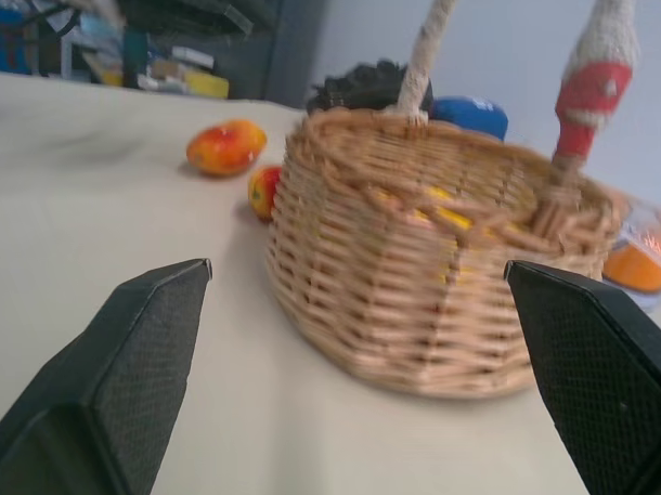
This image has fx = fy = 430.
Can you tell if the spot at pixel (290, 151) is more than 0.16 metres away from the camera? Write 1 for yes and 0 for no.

1

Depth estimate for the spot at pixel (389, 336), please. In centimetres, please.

20.9 centimetres

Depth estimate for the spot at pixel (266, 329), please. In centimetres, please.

24.8 centimetres

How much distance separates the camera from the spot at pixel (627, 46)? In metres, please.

0.166 metres

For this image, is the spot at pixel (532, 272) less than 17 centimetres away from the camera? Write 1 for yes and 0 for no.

1

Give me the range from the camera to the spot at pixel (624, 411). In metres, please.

0.062 metres

